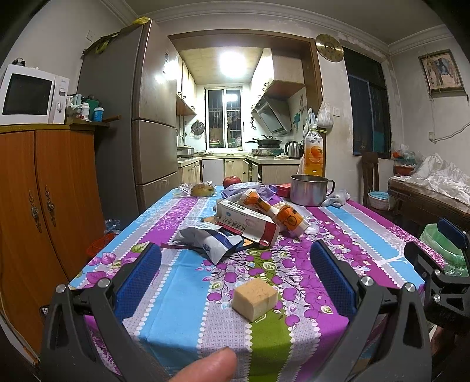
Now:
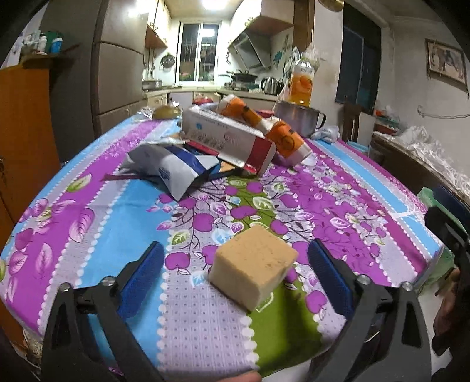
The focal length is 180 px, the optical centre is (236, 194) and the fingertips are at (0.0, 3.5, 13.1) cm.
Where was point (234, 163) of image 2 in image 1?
[252, 240]
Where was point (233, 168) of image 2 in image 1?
[252, 243]
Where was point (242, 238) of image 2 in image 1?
[248, 284]
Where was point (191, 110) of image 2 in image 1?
[222, 203]
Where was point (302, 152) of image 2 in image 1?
[302, 226]
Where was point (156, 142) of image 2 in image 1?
[199, 226]
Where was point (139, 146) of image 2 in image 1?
[187, 227]
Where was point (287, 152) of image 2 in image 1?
[292, 227]
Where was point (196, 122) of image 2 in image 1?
[226, 212]
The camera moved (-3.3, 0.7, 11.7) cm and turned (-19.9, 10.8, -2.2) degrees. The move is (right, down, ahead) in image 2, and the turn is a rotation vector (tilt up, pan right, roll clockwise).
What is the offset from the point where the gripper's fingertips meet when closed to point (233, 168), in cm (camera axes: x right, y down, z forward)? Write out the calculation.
In image 1: (252, 243)
Lens distortion: small
Without the rotation = (252, 243) rotated by (19.9, -10.8, 2.2) degrees = (217, 179)
Disparity in x = 217 − 233 = -16 px
Pixels from centre = 217 − 236 = -19 px
Depth = (focal length × move right − pixels from centre × move ahead) ÷ disparity = (180 × (-3.3) − (-19) × 11.7) ÷ (-16) = (-594 − (-222.3)) ÷ (-16) = -371.7 ÷ (-16) = 23.2 cm
Right of the camera = (x − centre x) × depth ÷ focal length = (233 − 236) × 23.2 ÷ 180 = -0.4 cm
Down from the camera = (y − centre y) × depth ÷ focal length = (168 − 194) × 23.2 ÷ 180 = -3.4 cm
From the fingertips = (right, down, depth) − fingertips = (-0.4, -3.4, 23.2) − (0.0, 3.5, 13.1) = (-0.4, -6.9, 10.1) cm
Is that point where the fingertips would close? no
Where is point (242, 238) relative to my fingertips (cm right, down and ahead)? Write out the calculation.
In image 1: (248, 284)
Lens distortion: too large to triangulate
Depth by eye ≈ 11.4 cm
Right of the camera = (x − centre x) × depth ÷ focal length = (242 − 236) × 11.4 ÷ 180 = 0.4 cm
Down from the camera = (y − centre y) × depth ÷ focal length = (238 − 194) × 11.4 ÷ 180 = 2.8 cm
From the fingertips = (right, down, depth) − fingertips = (0.4, 2.8, 11.4) − (0.0, 3.5, 13.1) = (0.4, -0.7, -1.7) cm
Is that point where the fingertips would close? maybe
